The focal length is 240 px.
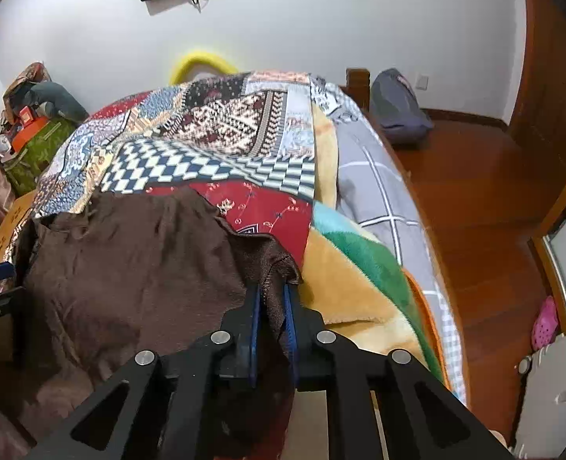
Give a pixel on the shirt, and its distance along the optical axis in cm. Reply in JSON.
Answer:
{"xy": [126, 270], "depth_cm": 14.2}

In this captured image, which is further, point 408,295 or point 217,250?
point 408,295

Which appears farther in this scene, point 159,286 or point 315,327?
point 159,286

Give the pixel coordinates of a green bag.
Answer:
(32, 144)

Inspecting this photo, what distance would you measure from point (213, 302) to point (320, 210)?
0.353ft

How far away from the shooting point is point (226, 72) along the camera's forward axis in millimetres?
1044

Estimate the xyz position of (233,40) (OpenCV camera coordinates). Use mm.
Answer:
(-232, -953, 930)

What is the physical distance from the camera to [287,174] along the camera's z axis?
235 mm

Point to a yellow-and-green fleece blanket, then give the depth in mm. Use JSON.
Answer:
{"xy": [359, 278], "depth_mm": 142}

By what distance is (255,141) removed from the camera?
12.89 inches

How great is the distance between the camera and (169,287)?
129mm

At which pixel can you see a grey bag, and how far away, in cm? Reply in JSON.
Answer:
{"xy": [398, 109], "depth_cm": 93.3}

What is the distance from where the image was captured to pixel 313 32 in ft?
2.996

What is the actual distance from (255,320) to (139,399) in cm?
5.1

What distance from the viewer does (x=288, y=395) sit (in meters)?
0.095

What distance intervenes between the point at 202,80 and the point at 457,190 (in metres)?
1.104

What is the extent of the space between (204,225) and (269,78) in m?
0.431

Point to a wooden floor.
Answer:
(481,215)

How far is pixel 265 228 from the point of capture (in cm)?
14.7

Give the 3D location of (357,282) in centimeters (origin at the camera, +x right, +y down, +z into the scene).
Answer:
(4.5, 3.2, 14.0)

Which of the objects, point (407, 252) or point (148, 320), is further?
point (407, 252)

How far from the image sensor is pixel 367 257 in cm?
16.6
